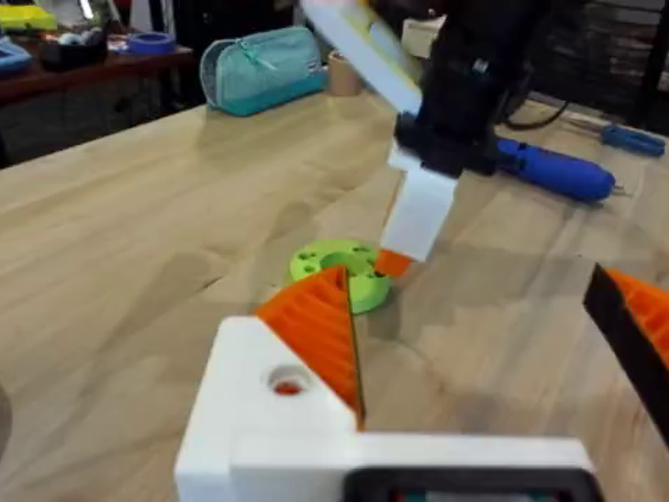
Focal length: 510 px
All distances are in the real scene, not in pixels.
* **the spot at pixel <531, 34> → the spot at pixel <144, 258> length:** 14 inches
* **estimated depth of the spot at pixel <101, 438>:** 12 inches
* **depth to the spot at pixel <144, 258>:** 18 inches
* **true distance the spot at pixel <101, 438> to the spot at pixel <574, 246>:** 19 inches
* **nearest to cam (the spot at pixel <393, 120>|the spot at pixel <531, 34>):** The spot at pixel <531, 34>
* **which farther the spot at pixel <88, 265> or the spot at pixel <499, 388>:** The spot at pixel <88, 265>
